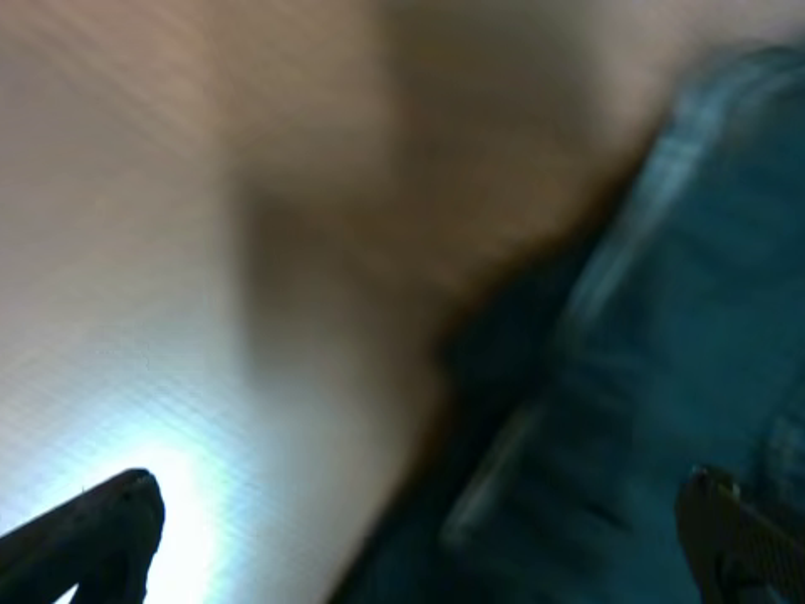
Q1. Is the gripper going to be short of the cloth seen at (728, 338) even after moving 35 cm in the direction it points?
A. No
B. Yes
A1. A.

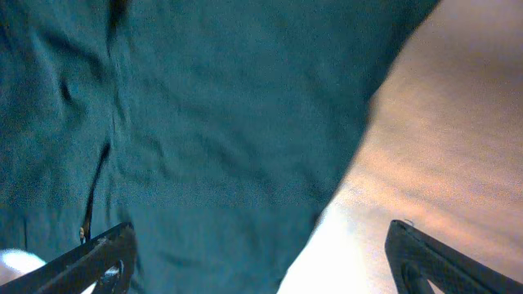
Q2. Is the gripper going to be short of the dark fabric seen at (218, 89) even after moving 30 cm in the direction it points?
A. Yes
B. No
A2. B.

